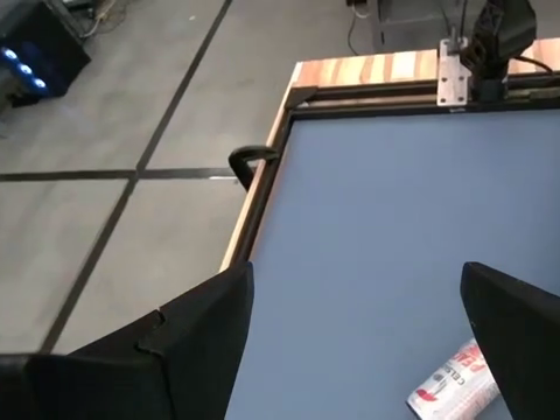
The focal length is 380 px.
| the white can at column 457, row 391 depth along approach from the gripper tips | 20 cm |
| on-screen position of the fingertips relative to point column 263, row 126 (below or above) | below |
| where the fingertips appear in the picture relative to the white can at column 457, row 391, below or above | above |
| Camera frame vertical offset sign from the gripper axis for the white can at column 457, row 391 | down |
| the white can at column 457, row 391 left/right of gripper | right |
